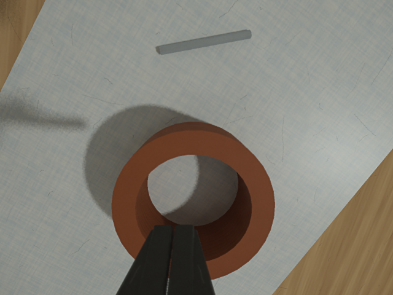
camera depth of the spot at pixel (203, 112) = 7.8 inches
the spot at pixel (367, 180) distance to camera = 8.4 inches
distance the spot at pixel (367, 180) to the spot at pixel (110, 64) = 9.1 inches
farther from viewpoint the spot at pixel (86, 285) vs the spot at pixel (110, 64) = The spot at pixel (86, 285)
